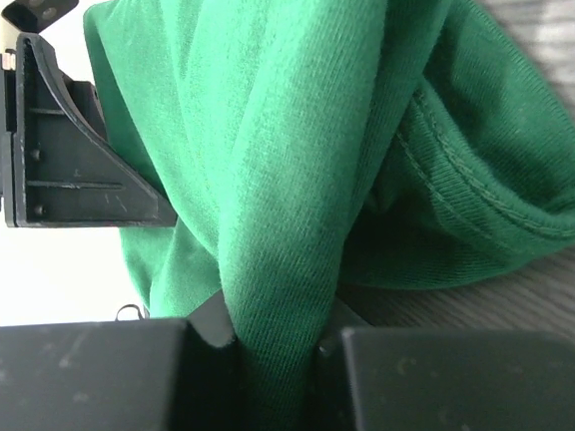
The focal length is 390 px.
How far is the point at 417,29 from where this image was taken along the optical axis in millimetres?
86

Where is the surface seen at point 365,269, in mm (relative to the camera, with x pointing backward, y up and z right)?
(-118, -17, 24)

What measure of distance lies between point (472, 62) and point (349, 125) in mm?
35

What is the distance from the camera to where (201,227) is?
16.7cm

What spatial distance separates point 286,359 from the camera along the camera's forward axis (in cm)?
7.9

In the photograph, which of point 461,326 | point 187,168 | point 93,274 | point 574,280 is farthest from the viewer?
point 93,274

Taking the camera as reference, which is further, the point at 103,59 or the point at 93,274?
the point at 93,274

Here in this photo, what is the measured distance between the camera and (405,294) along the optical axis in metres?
0.113

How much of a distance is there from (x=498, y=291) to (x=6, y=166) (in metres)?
0.226

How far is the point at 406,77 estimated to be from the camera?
0.296 feet

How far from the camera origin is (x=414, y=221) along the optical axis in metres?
0.103

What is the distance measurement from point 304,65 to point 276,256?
3.9 cm

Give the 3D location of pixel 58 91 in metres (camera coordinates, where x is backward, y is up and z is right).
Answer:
(-0.202, 0.064, -0.119)

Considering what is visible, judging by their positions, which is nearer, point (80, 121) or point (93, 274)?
point (80, 121)

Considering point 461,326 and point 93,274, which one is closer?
point 461,326

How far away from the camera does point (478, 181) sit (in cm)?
8.3

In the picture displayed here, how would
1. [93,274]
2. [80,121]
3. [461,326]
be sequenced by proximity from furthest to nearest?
[93,274] → [80,121] → [461,326]

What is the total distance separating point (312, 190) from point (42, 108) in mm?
191

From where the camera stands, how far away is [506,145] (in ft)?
0.280

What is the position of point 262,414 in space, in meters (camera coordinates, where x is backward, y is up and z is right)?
(-0.080, -0.041, -0.005)

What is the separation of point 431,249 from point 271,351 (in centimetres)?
5.1

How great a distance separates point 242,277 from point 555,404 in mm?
60

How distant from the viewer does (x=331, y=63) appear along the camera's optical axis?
0.077m
